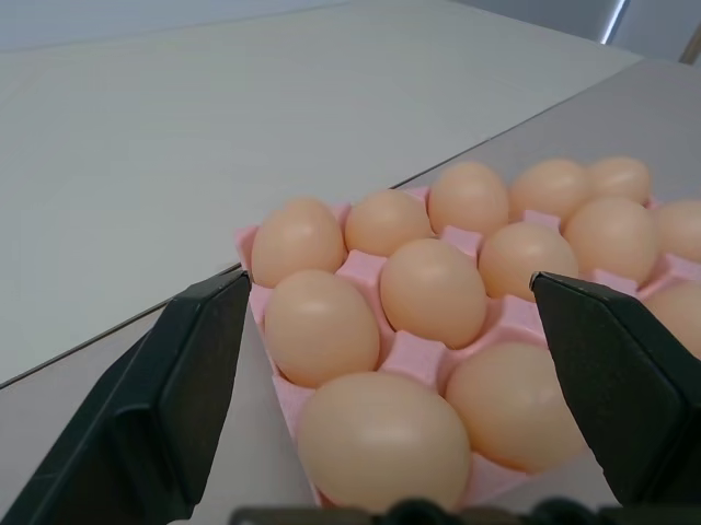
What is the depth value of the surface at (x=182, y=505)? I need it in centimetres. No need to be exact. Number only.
7
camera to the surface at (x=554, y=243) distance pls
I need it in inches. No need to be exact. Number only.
7
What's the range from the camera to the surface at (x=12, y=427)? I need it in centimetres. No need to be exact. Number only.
15
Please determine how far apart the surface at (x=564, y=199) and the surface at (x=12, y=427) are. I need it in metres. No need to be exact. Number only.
0.25
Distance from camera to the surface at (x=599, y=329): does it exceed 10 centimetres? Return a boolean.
false
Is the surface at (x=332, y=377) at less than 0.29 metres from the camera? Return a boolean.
true
